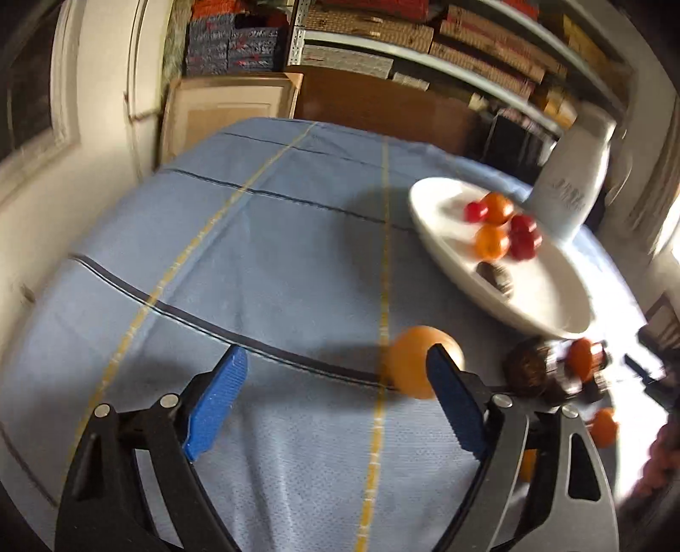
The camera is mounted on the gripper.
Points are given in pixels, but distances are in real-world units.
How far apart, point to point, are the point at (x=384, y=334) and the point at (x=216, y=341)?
Roughly 10.7 cm in a straight line.
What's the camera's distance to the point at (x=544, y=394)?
Roughly 14.1 cm from the viewpoint.
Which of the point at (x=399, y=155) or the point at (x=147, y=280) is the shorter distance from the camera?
The point at (x=147, y=280), it seems.
